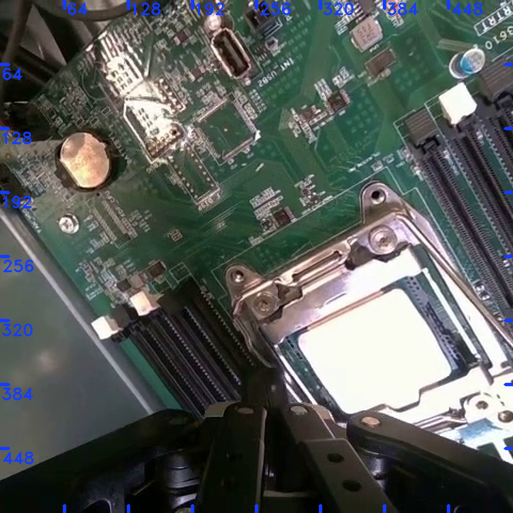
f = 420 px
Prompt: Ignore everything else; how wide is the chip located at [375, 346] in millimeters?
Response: 42 millimeters

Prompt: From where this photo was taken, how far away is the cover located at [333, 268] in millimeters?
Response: 141 millimeters

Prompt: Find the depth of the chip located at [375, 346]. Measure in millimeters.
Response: 145 millimeters

